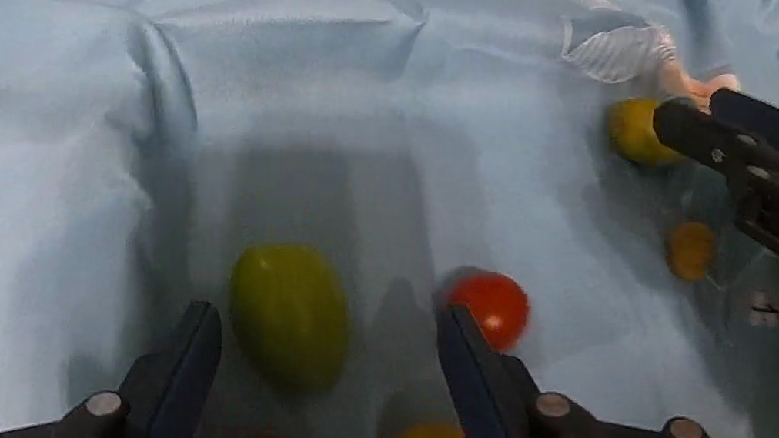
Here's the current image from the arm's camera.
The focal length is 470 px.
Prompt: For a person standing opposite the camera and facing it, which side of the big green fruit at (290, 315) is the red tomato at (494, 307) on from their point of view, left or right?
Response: left

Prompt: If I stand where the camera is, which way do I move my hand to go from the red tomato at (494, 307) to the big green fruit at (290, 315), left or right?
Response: left

